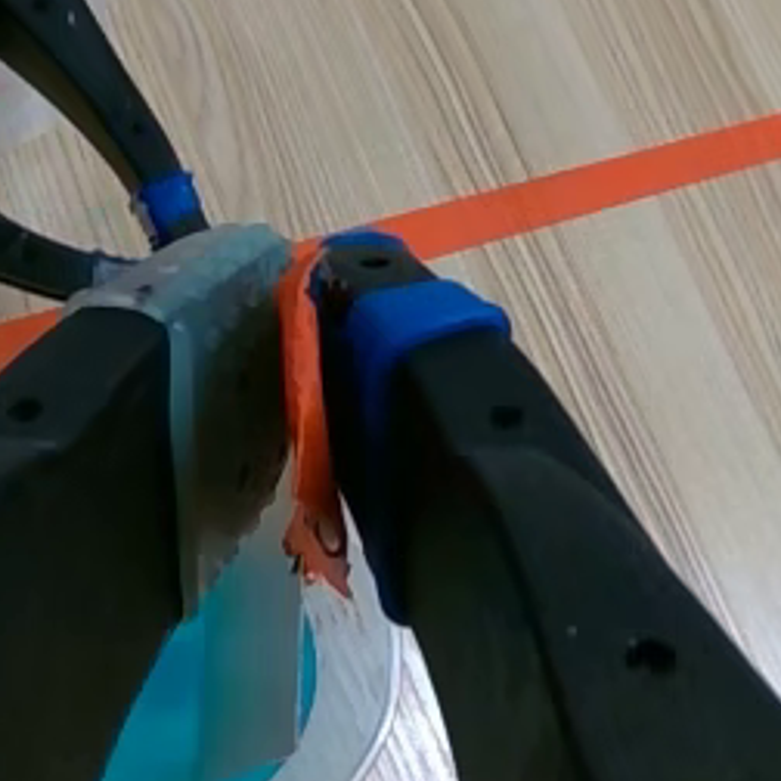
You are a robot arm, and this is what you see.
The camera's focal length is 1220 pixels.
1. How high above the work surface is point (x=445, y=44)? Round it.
0 inches
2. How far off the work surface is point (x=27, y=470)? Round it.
12 inches
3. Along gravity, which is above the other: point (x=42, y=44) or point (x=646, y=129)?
point (x=42, y=44)
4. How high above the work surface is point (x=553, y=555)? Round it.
13 inches
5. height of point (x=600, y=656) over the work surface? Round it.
13 inches
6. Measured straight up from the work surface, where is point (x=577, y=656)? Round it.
13 inches
